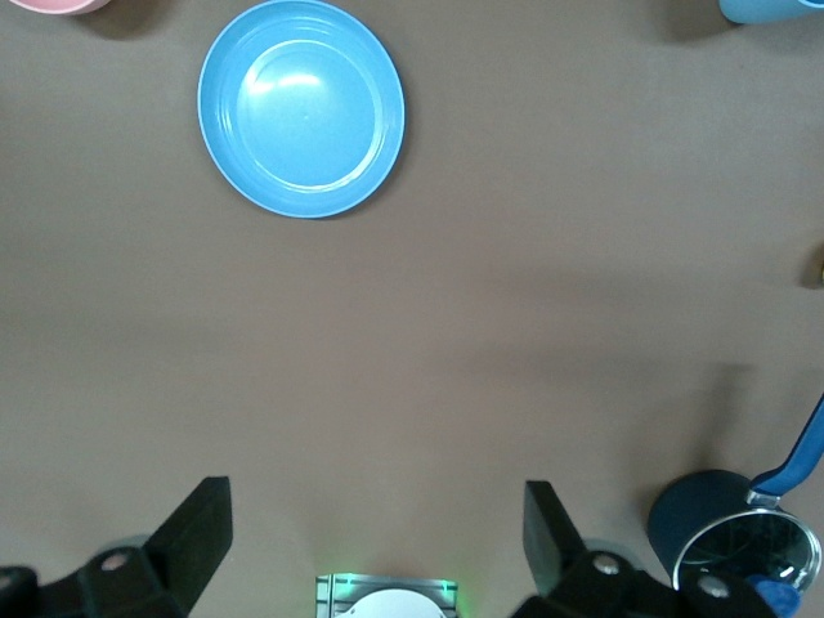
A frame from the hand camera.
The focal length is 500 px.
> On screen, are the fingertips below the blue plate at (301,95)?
yes
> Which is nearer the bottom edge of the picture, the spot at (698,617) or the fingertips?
the spot at (698,617)
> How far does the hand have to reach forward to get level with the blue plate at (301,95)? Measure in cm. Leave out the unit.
35.6
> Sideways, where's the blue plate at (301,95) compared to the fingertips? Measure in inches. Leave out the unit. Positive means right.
-3.9
